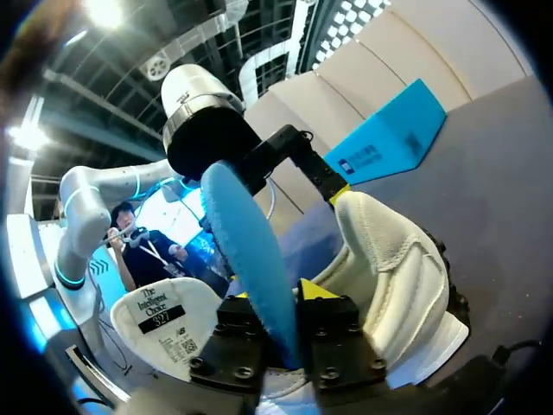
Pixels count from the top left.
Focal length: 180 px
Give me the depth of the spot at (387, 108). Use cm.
The camera is 28.8 cm from the spot at (387, 108).

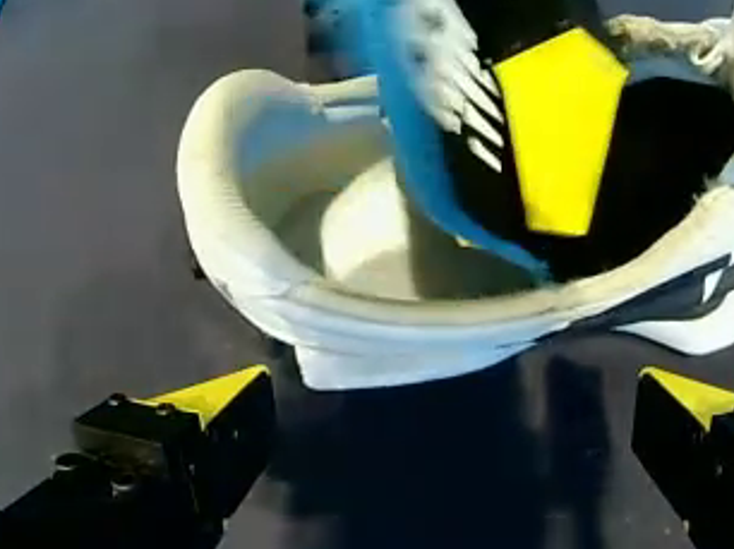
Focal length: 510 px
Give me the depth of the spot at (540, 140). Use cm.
The camera is 9.6 cm from the spot at (540, 140).

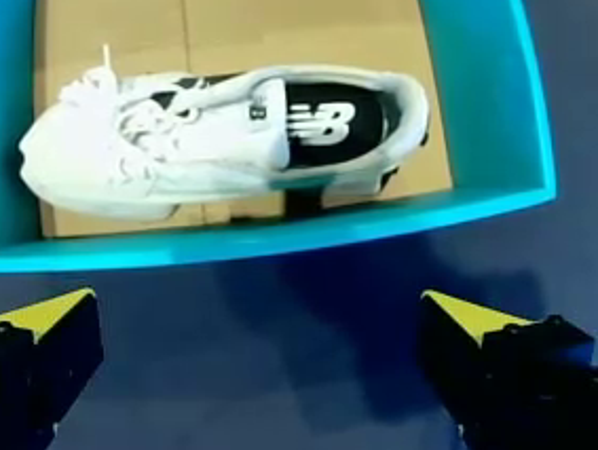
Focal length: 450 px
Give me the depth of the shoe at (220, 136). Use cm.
The camera is 24.8 cm from the shoe at (220, 136).

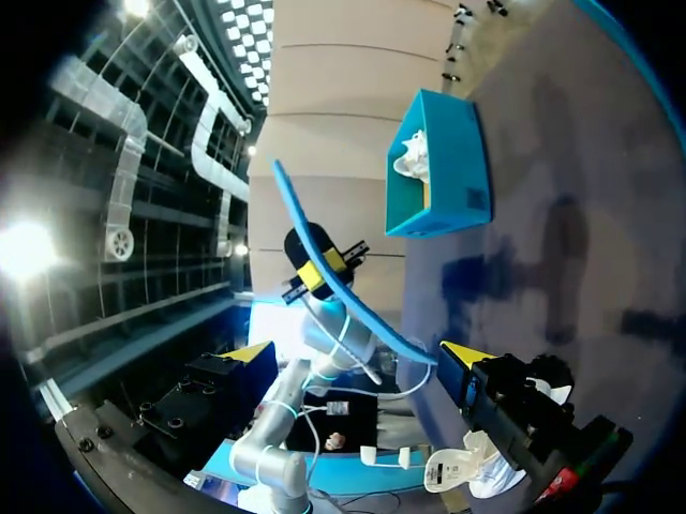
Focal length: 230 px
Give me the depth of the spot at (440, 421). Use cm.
The camera is 49.5 cm from the spot at (440, 421).

